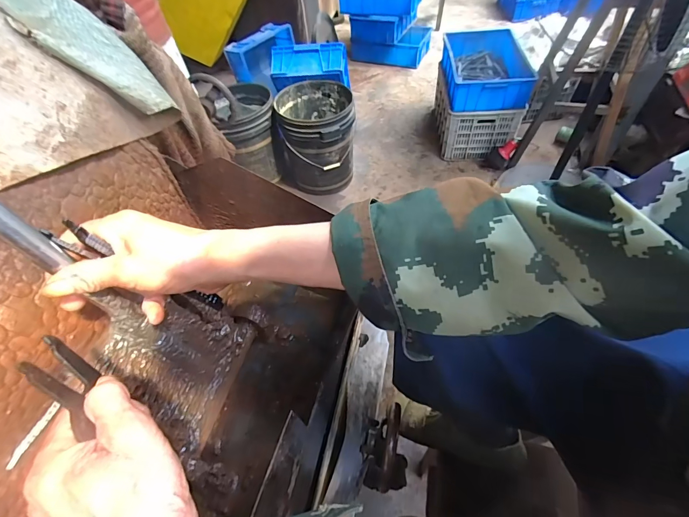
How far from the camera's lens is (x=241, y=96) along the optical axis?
1795 mm

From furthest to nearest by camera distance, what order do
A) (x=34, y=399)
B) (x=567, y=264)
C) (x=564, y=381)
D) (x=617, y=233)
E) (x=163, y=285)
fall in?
(x=34, y=399) > (x=564, y=381) > (x=163, y=285) > (x=567, y=264) > (x=617, y=233)

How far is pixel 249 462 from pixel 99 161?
39.7 centimetres

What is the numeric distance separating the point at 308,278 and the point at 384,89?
2605mm

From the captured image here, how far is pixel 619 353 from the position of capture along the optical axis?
0.27m

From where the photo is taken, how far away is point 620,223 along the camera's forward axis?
0.19m

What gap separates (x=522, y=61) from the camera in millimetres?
1878

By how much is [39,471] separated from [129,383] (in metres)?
0.17

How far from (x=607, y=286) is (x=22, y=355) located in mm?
457

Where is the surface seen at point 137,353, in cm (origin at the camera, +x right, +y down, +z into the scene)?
(-21.7, 10.0, 36.7)

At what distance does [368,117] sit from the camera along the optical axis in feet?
7.50

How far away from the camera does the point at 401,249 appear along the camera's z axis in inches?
9.89

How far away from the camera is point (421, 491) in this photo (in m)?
1.02

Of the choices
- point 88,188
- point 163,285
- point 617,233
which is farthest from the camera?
point 88,188

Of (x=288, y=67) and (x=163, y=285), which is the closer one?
(x=163, y=285)

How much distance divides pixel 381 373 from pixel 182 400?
307mm

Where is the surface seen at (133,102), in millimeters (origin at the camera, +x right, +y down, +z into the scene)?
(-243, -180, 405)

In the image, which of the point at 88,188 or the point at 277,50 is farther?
the point at 277,50

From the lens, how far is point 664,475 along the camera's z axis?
26.2 centimetres

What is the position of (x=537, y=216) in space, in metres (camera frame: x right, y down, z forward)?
(0.121, -0.027, 0.221)

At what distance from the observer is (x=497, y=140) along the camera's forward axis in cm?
182.4

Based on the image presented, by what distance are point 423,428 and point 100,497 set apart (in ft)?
1.88

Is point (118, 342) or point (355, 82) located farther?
point (355, 82)
